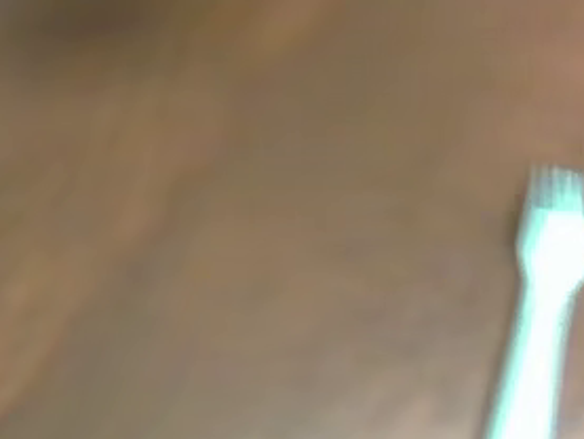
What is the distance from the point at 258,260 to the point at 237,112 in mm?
76

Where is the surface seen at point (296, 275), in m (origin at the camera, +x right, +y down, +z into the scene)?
(0.001, 0.028, 0.342)

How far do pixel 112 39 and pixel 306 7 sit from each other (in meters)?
0.102

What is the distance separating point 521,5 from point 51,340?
289 mm

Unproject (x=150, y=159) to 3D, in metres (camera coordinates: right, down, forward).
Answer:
(-0.074, -0.031, 0.350)

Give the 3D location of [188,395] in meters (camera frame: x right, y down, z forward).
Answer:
(-0.052, 0.088, 0.337)

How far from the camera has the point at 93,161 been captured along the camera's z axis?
1.150 ft

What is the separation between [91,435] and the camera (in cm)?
33.5

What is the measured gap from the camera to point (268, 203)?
34.6 centimetres

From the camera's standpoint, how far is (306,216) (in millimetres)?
345

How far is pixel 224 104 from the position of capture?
1.155 ft

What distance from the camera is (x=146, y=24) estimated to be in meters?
0.358

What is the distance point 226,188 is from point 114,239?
63mm

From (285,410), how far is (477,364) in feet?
0.309

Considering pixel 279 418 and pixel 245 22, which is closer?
pixel 279 418

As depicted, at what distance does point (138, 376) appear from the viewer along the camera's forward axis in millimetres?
338

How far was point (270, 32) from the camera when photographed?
1.166 feet

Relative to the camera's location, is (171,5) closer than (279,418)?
No

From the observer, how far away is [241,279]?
342 millimetres

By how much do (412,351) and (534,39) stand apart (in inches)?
6.40
